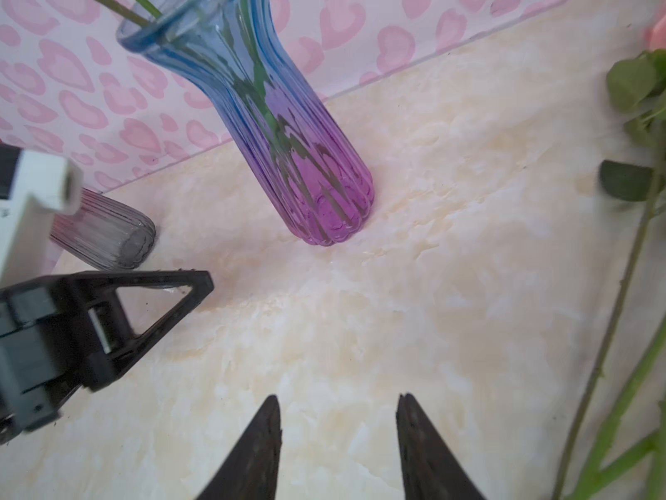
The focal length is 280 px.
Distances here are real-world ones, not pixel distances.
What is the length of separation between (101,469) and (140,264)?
10.05 inches

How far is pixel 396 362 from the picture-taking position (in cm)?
23.2

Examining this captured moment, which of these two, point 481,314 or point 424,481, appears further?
point 481,314

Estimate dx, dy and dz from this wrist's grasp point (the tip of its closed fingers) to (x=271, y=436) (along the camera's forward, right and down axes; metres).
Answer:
(-0.013, -0.018, 0.000)

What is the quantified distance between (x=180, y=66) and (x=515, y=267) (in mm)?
271

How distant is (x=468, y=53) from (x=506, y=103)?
0.354 ft

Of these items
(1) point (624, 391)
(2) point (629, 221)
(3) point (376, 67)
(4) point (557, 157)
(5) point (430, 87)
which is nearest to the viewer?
(1) point (624, 391)

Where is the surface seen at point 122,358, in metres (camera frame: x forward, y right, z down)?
(0.176, -0.131, 0.063)

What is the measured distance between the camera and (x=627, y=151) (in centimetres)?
23.0

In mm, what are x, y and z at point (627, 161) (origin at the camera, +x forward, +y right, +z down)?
(227, 242, -68)

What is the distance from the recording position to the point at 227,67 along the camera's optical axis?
0.17 m

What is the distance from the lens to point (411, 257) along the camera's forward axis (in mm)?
268

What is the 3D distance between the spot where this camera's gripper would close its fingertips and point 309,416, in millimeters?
172

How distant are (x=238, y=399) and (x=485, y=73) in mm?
438

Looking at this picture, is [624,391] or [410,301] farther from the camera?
[410,301]

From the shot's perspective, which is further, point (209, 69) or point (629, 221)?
point (629, 221)

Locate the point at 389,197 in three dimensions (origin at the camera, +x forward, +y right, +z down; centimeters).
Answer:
(30.9, 6.3, -5.4)

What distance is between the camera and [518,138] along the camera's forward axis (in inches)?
10.91

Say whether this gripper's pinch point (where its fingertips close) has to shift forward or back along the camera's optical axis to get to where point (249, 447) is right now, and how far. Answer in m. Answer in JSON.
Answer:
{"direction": "back", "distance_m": 0.023}

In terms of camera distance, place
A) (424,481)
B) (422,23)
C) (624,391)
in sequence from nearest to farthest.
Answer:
(424,481) → (624,391) → (422,23)

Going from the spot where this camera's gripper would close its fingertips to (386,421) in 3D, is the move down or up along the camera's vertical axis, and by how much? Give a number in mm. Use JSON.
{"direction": "down", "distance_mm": 74}

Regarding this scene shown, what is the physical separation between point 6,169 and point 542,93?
434mm

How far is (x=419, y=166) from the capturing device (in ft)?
1.02

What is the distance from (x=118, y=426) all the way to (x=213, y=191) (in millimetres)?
314

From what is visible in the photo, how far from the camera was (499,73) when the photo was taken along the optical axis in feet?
1.06

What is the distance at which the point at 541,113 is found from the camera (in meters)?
0.28

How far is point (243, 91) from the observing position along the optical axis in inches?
7.24
